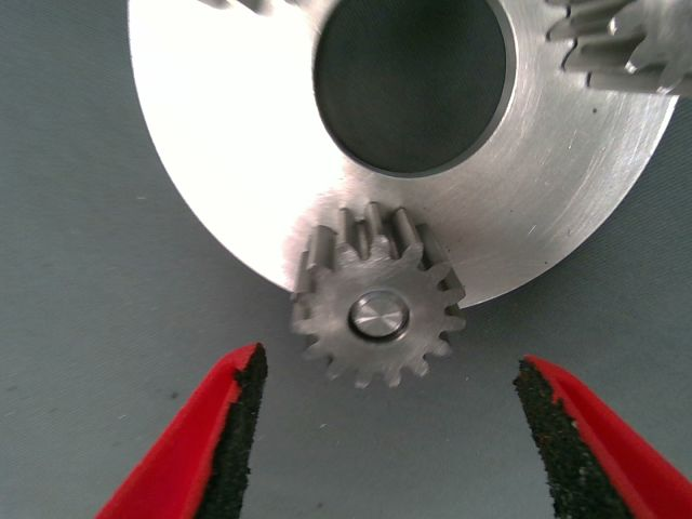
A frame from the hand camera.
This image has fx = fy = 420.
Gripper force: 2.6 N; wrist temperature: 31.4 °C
### does point (590, 386) sit closer to the lens than the disc located at (239, 130) does
True or false?
false

### Distance of point (442, 431) from the lens? (Unit: cm)
16.2

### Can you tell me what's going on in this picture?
A shiny metal plate with toothed gears mounted on it lies on a dark grey surface. Two red gripper fingers with rough black pads reach in from the bottom corners, on either side of the nearest gear.

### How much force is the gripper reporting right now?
The gripper is reporting a force of 2.6 N.

### From this vantage point, how far off is the carrier pin located at (377, 315)? (Unit: cm)
9.7

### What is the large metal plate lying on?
A dark grey surface

### depth of point (109, 471)
(Unit: cm)
16.3

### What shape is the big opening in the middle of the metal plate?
The opening is round.

